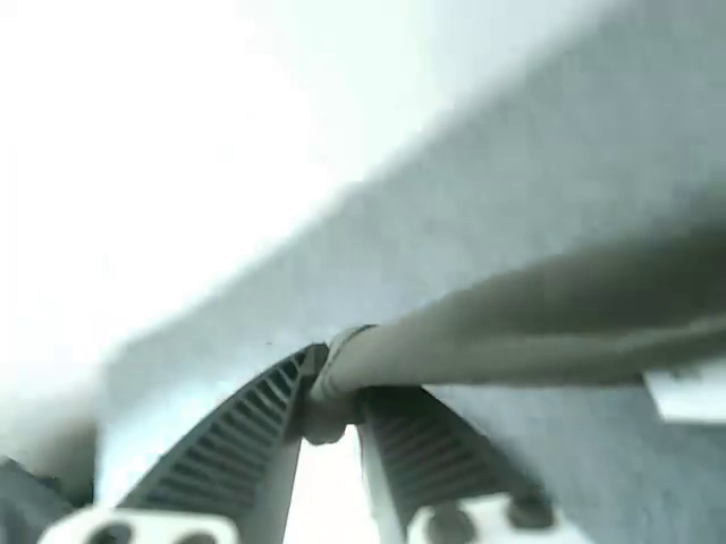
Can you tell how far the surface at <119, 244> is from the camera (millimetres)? 498
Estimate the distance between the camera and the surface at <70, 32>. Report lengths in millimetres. 349
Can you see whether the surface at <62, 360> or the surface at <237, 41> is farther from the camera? surface at <62, 360>
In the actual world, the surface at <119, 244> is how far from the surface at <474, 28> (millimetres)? 381
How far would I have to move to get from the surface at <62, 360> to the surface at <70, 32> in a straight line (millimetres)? 414
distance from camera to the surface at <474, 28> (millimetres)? 434
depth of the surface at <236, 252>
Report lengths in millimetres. 551
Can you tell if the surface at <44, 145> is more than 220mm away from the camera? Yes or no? yes
